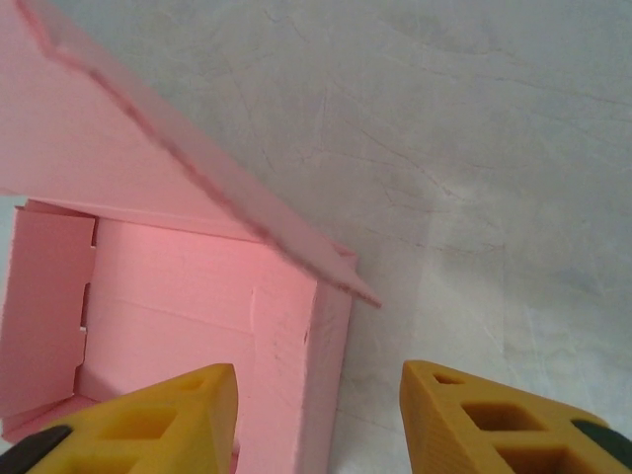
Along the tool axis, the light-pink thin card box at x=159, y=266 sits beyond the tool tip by 4.2in.
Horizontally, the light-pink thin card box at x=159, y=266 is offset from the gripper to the left.
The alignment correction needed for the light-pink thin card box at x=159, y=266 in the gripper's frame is 3.2in to the left and 1.1in down.
